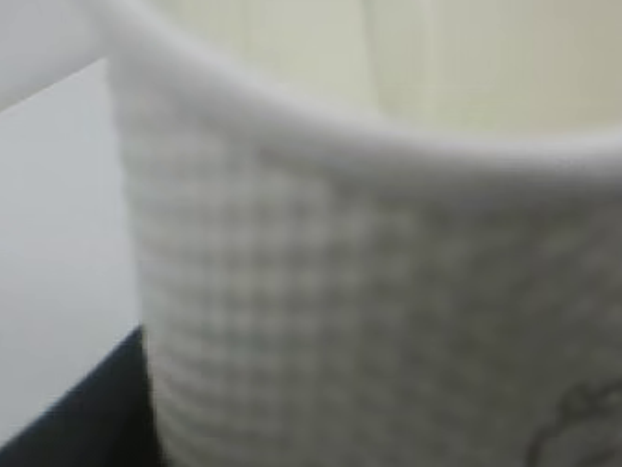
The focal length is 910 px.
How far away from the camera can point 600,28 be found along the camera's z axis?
0.352 ft

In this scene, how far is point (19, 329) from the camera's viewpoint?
42.5 centimetres

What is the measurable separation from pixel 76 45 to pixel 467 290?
2.165 ft

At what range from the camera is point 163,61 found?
6.0 cm

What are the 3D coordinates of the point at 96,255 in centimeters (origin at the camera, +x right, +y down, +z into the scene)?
(-10.7, 1.0, 46.8)

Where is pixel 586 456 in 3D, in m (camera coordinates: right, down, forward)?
(0.022, 0.018, 0.074)

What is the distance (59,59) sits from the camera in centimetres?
66.9

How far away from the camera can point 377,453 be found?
71mm

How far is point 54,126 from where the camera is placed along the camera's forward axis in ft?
1.95

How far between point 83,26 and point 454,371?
66.0cm

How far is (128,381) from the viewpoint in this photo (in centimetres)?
10.2

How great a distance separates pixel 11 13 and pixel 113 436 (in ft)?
1.92

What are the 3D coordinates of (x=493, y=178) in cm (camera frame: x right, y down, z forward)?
(1.1, -0.3, 5.5)

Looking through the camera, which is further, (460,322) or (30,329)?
(30,329)

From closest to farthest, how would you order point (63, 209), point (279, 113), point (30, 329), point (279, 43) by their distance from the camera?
1. point (279, 113)
2. point (279, 43)
3. point (30, 329)
4. point (63, 209)

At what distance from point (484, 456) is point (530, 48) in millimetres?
62

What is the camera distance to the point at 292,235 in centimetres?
6.1

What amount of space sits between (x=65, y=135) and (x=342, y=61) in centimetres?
48.5

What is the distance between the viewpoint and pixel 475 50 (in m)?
0.12

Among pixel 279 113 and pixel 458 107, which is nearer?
pixel 279 113

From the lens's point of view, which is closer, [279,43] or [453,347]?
[453,347]

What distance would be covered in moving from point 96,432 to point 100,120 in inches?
20.63

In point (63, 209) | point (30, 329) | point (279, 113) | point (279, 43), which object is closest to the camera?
point (279, 113)
